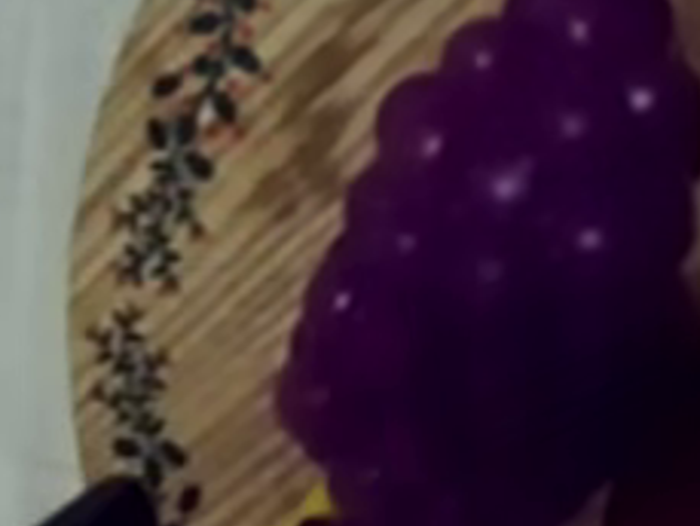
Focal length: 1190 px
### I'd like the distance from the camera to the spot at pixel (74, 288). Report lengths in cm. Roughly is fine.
28 cm

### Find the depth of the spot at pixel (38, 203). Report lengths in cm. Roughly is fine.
30 cm

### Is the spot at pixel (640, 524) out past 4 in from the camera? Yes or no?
yes

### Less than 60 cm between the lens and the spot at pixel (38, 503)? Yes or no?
yes

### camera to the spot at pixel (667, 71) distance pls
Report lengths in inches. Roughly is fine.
8 in

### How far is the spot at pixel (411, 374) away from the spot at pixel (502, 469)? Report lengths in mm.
23 mm

